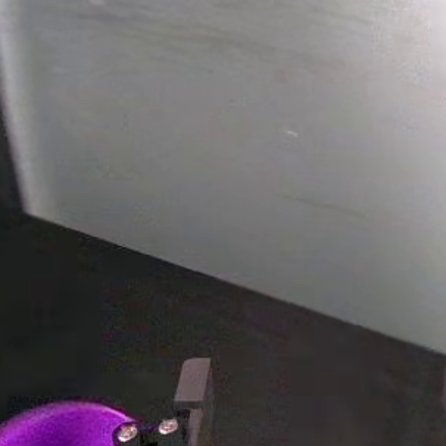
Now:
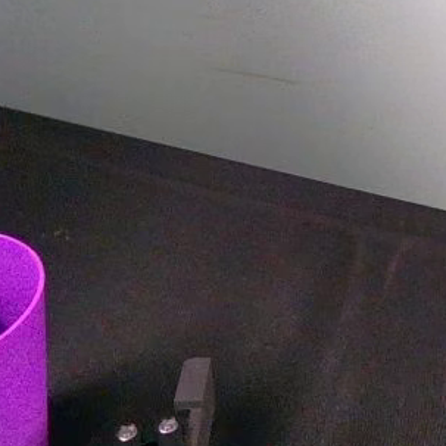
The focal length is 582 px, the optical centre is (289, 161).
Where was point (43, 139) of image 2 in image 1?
[131, 277]
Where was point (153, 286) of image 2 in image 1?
[222, 440]
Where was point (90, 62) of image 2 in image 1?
[172, 184]
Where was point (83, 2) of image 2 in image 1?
[170, 131]
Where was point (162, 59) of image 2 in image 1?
[238, 186]
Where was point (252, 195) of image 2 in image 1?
[316, 348]
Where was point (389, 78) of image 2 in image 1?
out of view
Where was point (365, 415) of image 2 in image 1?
out of view
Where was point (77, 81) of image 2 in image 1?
[159, 200]
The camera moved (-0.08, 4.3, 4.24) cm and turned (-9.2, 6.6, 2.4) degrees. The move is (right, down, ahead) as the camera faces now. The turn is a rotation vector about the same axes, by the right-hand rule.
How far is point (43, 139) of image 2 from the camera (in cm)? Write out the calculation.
Match in image 1: (131, 277)
Lens distortion: small
With the camera's turn undone = (131, 277) rotated by (9.2, -6.6, -2.4) degrees = (63, 193)
Shift in y = 193 − 139 = 54 px
Pixels from centre = 193 − 161 = 32 px
Depth = (focal length × move down − pixels from centre × move ahead) / shift = (582 × 4.3 − 32 × 4.24) / 54 = (2502.6 − 135.68) / 54 = 2366.92 / 54 = 43.8 cm
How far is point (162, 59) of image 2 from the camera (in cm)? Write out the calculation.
Match in image 1: (238, 186)
Lens distortion: small
With the camera's turn undone = (238, 186) rotated by (9.2, -6.6, -2.4) degrees = (168, 95)
Shift in y = 95 − 59 = 36 px
Pixels from centre = 95 − 161 = -66 px
Depth = (focal length × move down − pixels from centre × move ahead) / shift = (582 × 4.3 − (-66) × 4.24) / 36 = (2502.6 − (-279.84)) / 36 = 2782.44 / 36 = 77.3 cm
